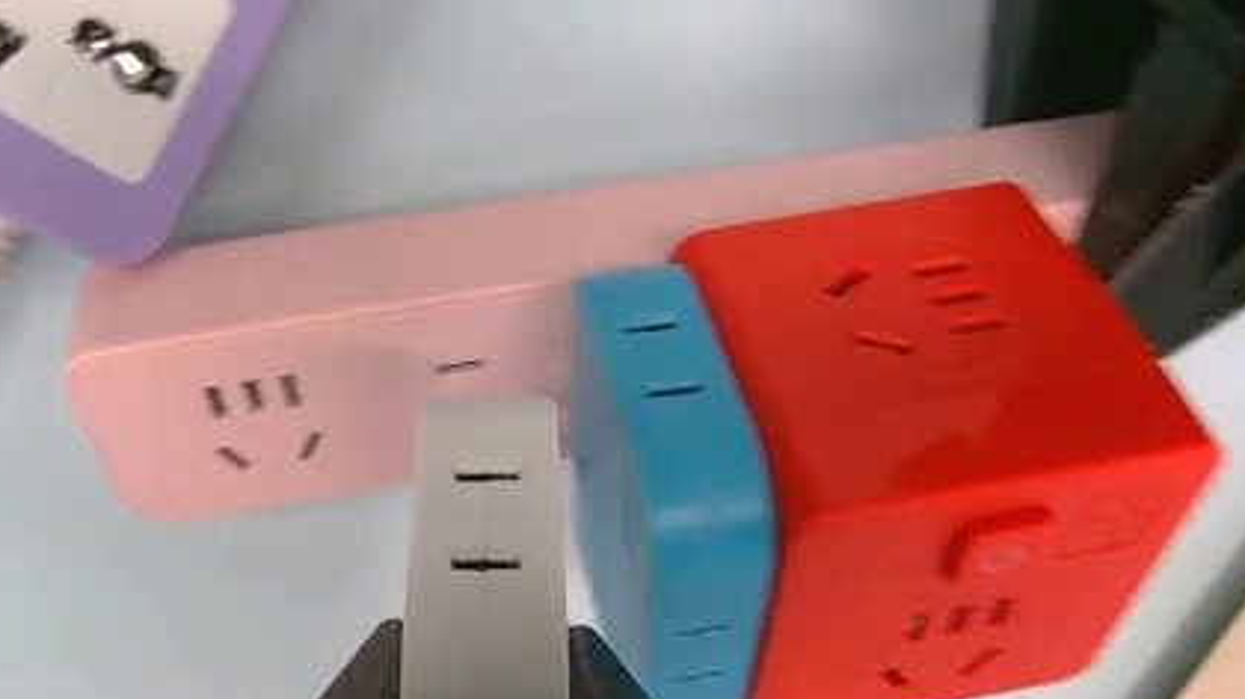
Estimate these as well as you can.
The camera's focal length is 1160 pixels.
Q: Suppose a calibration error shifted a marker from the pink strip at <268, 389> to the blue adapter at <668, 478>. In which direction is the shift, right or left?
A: Right.
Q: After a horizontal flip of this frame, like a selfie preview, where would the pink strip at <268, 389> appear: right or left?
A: Right.
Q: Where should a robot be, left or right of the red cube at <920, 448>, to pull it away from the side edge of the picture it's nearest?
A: Left.
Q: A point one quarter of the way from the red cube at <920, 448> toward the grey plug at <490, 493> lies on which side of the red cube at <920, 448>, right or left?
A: Left.
